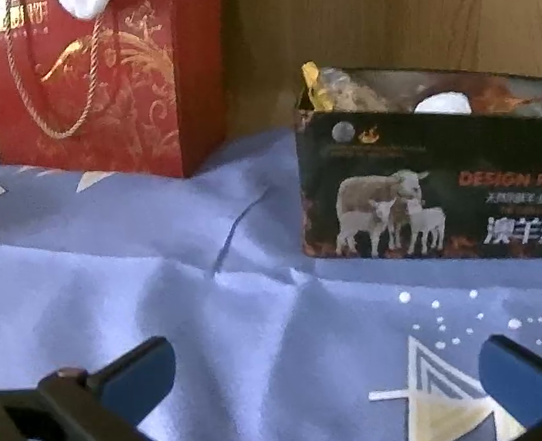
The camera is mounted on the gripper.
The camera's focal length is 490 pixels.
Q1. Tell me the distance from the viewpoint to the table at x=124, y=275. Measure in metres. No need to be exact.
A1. Its depth is about 0.26m.

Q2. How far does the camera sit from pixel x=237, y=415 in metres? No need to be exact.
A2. Depth: 0.18m.

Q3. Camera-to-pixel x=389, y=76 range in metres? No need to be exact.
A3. Roughly 0.33m.

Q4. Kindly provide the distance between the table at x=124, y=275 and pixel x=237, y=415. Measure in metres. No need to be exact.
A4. I get 0.11m.

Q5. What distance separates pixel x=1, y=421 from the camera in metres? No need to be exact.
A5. Close to 0.07m.

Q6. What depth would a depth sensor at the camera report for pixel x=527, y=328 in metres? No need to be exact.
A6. 0.20m, roughly.

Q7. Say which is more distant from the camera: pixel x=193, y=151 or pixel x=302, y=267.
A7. Pixel x=193, y=151, by depth.

